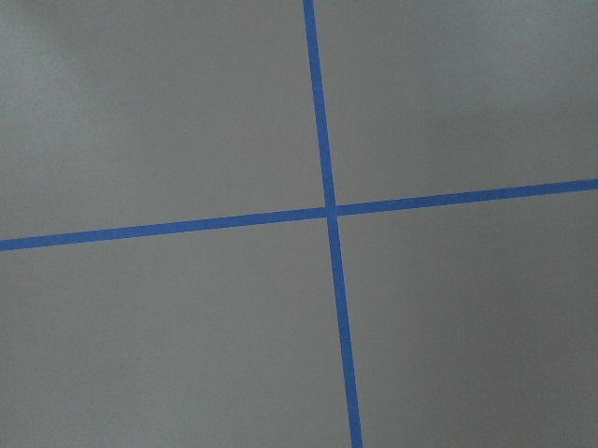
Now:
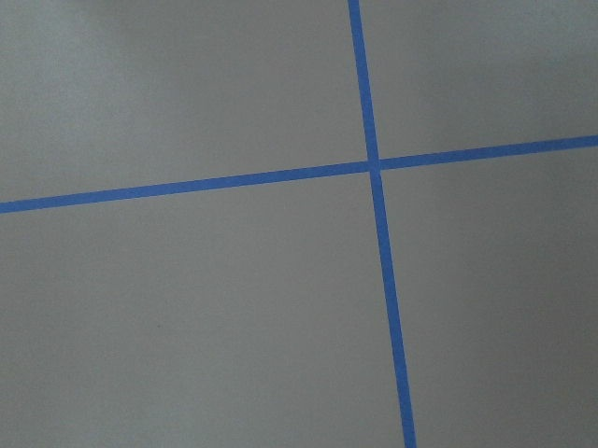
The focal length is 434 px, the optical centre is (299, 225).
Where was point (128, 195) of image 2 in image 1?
[91, 237]
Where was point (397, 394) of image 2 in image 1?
[351, 430]
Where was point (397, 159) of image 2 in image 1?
[353, 205]
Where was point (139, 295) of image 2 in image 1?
[101, 336]
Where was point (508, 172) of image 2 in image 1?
[457, 219]
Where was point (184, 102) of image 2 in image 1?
[147, 146]
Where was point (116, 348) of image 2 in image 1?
[78, 389]
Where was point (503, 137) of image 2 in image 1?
[452, 186]
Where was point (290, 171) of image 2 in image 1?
[251, 215]
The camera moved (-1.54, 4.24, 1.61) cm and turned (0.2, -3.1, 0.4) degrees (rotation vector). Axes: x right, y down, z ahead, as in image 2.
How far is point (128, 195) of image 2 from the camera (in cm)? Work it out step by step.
In image 1: (91, 237)
Lens distortion: small
With the camera's turn undone = (91, 237) rotated by (-0.2, 3.1, -0.4) degrees = (119, 240)
Disparity in y = 240 - 195 = 45 px
Pixels from centre = 240 - 225 = 15 px
Depth = (focal length * move down - pixels from centre * move ahead) / disparity = (434 * 4.24 - 15 * 1.61) / 45 = (1840.16 - 24.15) / 45 = 1816.01 / 45 = 40.4 cm
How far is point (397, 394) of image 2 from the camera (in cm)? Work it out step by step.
In image 1: (351, 430)
Lens distortion: small
With the camera's turn undone = (351, 430) rotated by (-0.2, 3.1, -0.4) degrees = (377, 433)
Disparity in y = 433 - 394 = 39 px
Pixels from centre = 433 - 225 = 208 px
Depth = (focal length * move down - pixels from centre * move ahead) / disparity = (434 * 4.24 - 208 * 1.61) / 39 = (1840.16 - 334.88) / 39 = 1505.28 / 39 = 38.6 cm
